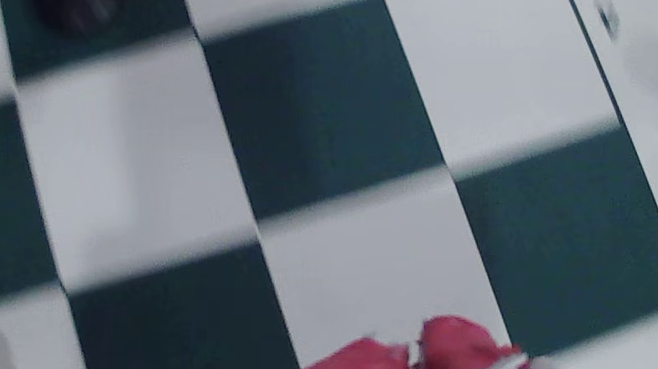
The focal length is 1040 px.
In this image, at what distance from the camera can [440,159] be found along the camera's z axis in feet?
0.631

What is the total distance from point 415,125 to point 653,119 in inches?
1.90

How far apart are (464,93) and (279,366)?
0.205 ft

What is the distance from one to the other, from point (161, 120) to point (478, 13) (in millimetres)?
65

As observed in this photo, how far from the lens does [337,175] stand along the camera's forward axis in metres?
0.191

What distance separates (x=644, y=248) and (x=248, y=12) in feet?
0.291

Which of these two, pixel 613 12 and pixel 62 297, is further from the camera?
pixel 613 12

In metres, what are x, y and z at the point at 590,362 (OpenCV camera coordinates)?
(0.048, 0.033, 0.182)

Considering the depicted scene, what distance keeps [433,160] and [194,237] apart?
46 millimetres

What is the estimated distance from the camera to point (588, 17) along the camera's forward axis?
20.2cm

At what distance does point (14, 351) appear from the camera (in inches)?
7.00

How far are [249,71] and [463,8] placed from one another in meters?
0.044

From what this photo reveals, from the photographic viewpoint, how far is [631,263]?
18.8 cm

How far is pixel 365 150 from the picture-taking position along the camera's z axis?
192 millimetres

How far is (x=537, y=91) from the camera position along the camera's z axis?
0.197m

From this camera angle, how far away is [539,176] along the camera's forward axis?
19.2cm

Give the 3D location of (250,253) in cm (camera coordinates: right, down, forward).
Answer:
(-1.4, 1.3, 18.6)

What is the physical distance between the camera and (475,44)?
199mm

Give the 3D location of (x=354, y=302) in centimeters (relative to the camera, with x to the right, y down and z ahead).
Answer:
(0.4, 2.1, 18.4)
